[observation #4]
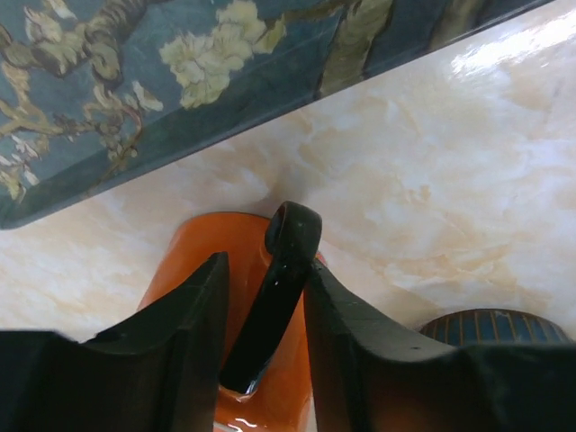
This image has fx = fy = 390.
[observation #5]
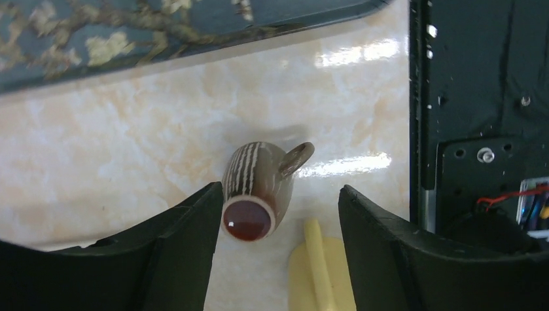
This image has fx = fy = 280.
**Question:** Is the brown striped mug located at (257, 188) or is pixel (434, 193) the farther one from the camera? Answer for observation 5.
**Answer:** pixel (434, 193)

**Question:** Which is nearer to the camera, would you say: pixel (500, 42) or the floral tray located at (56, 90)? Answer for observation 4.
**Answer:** pixel (500, 42)

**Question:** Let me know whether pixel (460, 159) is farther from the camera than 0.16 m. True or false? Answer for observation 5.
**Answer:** true

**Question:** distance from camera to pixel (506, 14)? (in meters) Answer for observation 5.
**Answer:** 0.216

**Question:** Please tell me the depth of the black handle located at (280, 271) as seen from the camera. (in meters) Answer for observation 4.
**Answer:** 0.127

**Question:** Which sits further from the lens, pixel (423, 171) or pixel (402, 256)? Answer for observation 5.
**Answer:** pixel (423, 171)

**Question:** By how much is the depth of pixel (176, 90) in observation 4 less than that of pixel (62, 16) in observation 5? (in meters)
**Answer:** 0.109

